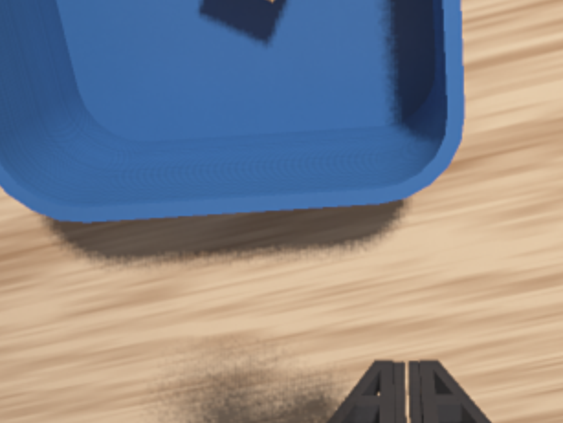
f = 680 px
1. distance camera the point at (101,282)
Report lengths in centimeters.
33.7
2. Please report the distance between the lens and the point at (353,22). Report lengths in centimeters.
26.2
3. Seen from the camera, which is farther off, the point at (277,77) or the point at (48,288)?
point at (48,288)
4. How far does the point at (10,50) lie from the point of view of this shot? Report lengths in centimeters.
24.6
5. how far away is the point at (497,290) from the camera in this shot
Report lengths in centimeters.
30.8
